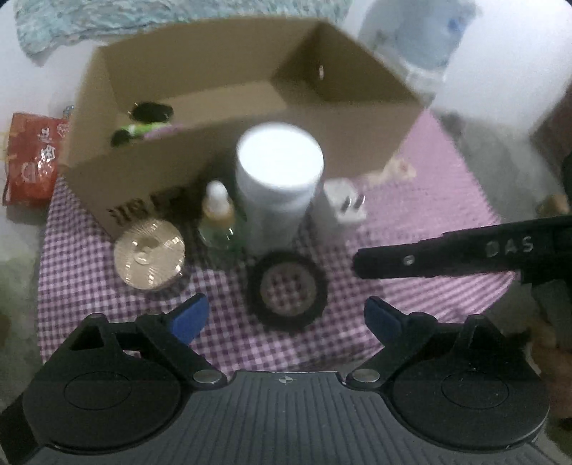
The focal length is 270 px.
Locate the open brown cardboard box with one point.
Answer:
(228, 118)

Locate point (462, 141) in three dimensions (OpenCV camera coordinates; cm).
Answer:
(99.9, -53.1, 123.0)

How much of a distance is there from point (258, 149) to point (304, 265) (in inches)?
4.21

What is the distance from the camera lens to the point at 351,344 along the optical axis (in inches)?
7.88

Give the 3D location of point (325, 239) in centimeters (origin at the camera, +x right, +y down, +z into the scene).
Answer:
(3.3, 0.4, 23.4)

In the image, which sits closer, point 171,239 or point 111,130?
point 171,239

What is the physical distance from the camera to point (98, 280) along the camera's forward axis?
0.603ft

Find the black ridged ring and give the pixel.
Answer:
(287, 286)

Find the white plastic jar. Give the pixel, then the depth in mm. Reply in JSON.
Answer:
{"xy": [279, 178], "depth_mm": 134}

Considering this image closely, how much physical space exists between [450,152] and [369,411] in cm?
42.3

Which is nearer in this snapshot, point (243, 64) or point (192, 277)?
point (192, 277)

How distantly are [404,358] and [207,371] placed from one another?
55 millimetres

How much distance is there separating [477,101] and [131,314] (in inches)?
76.76

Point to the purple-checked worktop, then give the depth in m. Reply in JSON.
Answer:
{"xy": [432, 205], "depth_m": 0.287}

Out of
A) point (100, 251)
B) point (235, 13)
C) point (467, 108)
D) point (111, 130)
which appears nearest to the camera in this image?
point (100, 251)

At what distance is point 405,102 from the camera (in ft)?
0.743

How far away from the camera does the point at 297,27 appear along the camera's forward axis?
10.27 inches

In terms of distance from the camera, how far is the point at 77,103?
132 millimetres

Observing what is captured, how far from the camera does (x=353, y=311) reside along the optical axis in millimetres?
214

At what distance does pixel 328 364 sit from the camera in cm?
19.0

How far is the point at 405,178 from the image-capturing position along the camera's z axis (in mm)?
298
